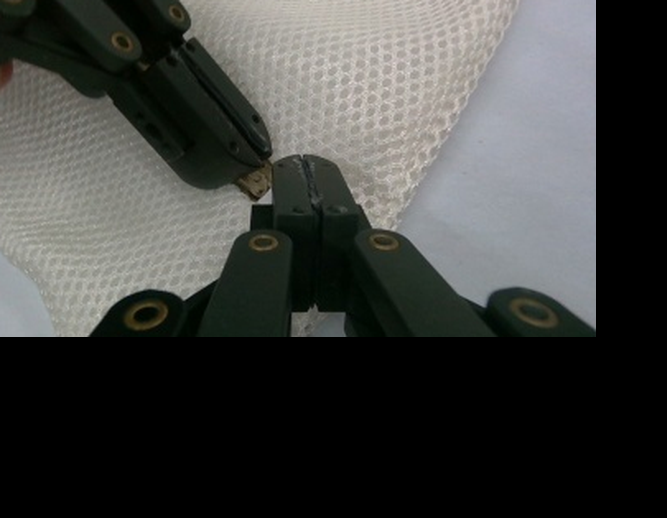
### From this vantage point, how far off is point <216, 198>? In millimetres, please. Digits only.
103

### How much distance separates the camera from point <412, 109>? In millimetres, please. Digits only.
102

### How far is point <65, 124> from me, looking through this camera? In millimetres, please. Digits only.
122

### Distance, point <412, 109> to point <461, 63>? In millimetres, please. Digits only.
21

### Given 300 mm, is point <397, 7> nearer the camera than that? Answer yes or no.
yes

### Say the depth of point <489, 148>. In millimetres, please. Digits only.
116

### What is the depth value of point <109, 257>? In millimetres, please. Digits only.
100

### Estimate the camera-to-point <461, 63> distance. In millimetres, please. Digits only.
105

